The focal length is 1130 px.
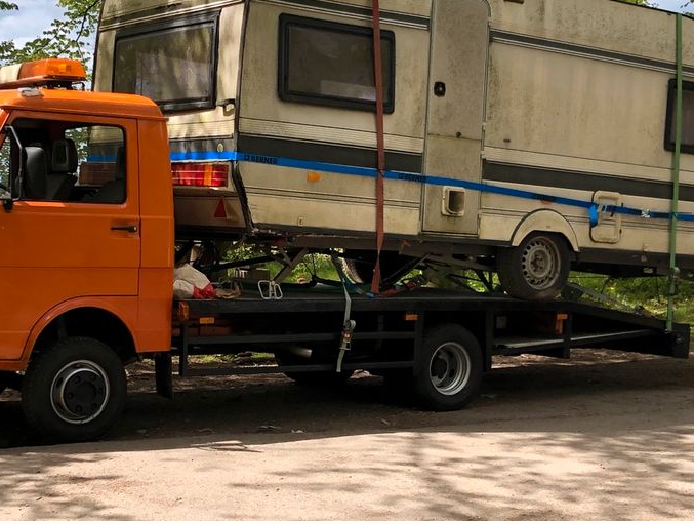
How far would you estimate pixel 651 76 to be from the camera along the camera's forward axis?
11328mm

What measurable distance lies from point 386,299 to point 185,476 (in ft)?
11.9

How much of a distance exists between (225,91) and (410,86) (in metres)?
1.77

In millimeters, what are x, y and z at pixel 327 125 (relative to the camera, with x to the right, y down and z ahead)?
(-159, -1094, 9223)

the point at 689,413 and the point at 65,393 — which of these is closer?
the point at 65,393

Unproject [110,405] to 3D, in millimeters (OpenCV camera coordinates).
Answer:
(-1719, 1053, 8167)

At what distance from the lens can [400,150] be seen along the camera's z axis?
381 inches

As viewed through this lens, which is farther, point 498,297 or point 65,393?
point 498,297

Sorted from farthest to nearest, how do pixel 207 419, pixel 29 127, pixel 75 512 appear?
1. pixel 207 419
2. pixel 29 127
3. pixel 75 512

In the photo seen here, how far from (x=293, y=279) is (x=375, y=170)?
1617mm

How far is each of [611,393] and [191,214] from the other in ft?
16.4

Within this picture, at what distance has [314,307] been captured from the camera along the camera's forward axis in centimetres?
933

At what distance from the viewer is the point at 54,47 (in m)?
18.2

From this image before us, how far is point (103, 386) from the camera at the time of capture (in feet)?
26.8

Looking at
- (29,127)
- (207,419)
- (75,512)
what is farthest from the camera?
(207,419)

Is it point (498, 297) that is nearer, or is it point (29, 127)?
point (29, 127)

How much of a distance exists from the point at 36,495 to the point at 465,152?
5.37 m

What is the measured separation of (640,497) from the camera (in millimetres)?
6613

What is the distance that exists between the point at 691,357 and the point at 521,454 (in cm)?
791

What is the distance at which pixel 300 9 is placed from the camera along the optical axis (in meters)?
9.03

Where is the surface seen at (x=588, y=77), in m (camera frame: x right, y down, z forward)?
(2.29, -1.73, 10.86)

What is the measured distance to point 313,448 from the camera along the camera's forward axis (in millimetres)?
7966

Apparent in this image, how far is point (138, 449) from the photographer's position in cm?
767
